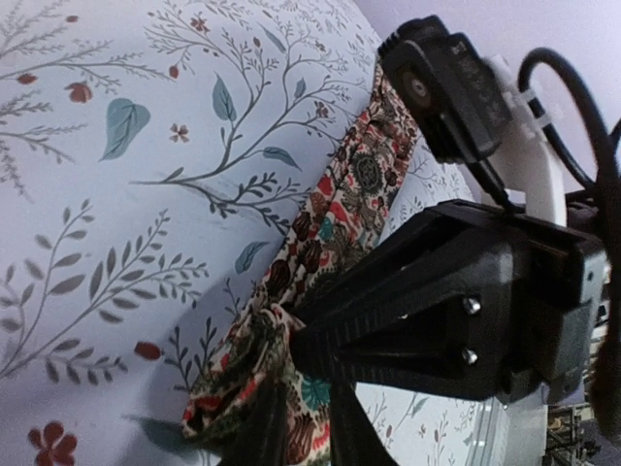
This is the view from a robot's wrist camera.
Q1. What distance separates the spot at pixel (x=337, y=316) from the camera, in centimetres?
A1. 11.2 cm

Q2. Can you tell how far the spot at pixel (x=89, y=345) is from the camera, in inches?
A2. 3.4 in

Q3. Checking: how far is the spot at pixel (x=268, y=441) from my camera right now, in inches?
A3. 2.6 in

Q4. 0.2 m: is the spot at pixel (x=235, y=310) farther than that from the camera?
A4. no

